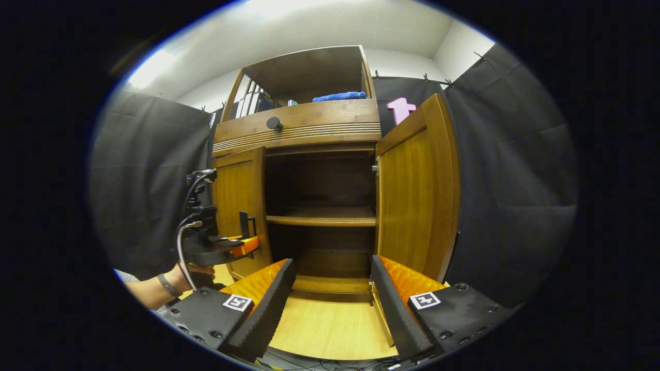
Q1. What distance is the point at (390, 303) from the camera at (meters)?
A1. 0.076 m

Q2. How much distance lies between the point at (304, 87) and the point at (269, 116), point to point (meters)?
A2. 0.561 m

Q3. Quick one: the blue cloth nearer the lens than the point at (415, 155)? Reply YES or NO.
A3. NO

